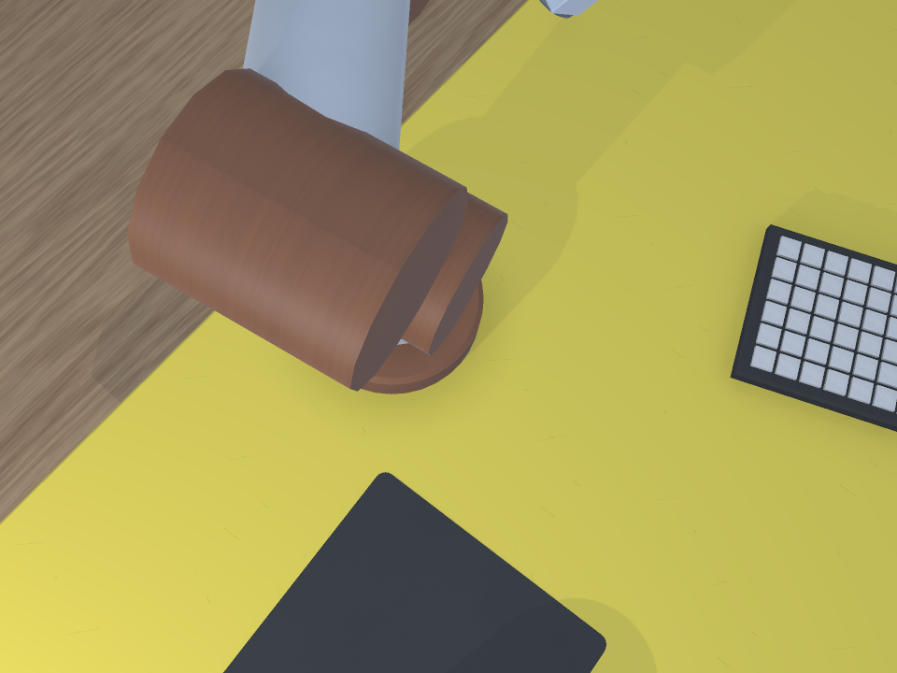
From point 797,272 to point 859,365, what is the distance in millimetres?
84

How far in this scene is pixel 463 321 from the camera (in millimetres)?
732

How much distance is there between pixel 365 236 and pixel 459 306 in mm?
257

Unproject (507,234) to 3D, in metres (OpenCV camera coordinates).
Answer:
(0.047, -0.081, 0.793)

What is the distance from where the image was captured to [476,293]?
73.9 centimetres

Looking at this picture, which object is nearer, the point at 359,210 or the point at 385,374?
the point at 359,210

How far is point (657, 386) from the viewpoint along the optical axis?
763 millimetres

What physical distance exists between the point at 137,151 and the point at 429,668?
1196 millimetres

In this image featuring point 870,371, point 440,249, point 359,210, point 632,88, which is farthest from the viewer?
point 632,88

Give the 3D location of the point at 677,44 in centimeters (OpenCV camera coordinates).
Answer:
(19.5, -24.8, 85.6)

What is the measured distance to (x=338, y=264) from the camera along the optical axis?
39.6cm

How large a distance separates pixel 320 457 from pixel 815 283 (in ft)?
1.314

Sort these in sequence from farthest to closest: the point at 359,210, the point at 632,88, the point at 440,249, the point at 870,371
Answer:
the point at 632,88
the point at 870,371
the point at 440,249
the point at 359,210

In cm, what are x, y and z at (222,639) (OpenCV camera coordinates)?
(-15.4, 20.7, 68.9)

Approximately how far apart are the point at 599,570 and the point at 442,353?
191mm

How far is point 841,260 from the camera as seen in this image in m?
0.786

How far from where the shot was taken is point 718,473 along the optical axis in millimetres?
745

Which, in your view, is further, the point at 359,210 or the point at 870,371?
the point at 870,371

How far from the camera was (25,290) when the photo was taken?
1.560 metres

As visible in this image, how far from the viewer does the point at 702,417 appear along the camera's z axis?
2.486 feet

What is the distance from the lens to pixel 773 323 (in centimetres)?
76.8

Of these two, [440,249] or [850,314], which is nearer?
[440,249]

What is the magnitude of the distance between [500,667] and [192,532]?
0.235 m
